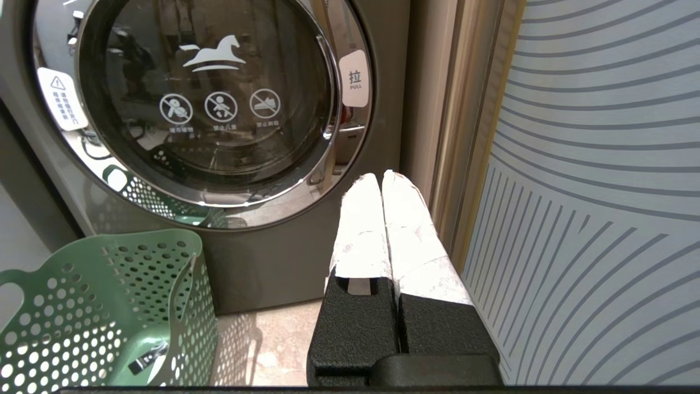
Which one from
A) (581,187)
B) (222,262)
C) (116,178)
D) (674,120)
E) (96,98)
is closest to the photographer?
(674,120)

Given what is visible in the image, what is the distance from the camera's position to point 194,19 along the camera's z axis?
53.3 cm

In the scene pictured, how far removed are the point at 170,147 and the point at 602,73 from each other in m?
0.633

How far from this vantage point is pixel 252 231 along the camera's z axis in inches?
30.08

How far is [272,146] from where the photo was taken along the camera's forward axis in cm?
67.0

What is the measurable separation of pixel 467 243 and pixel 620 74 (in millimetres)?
256

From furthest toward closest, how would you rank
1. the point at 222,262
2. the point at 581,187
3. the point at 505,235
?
the point at 222,262, the point at 505,235, the point at 581,187

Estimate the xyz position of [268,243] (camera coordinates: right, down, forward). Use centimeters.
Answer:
(-18.5, 10.5, 79.1)

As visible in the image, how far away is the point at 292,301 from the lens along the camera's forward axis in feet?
3.014

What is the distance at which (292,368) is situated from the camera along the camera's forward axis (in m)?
0.805

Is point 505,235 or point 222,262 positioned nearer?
point 505,235

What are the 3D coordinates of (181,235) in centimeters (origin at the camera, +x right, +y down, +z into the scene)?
(-34.9, 8.1, 73.0)

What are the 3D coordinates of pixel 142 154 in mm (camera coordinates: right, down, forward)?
(-371, -73, 629)

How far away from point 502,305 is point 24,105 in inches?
29.45

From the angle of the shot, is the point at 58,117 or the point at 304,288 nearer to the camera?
the point at 58,117

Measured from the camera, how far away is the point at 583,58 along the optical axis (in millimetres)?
229

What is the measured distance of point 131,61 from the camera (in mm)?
546

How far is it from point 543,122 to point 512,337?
0.713ft

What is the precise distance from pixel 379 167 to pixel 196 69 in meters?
0.381

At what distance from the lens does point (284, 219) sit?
75.1 cm

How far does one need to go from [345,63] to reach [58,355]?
2.629ft

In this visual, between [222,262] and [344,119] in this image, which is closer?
[344,119]

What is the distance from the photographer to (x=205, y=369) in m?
0.747
